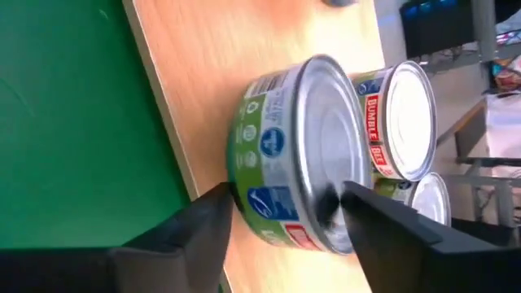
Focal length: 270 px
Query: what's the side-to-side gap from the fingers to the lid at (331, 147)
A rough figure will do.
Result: right by 17 millimetres
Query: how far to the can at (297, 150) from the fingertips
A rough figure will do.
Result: roughly 25 millimetres
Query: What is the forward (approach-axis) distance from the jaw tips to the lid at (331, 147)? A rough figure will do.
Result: roughly 7 millimetres
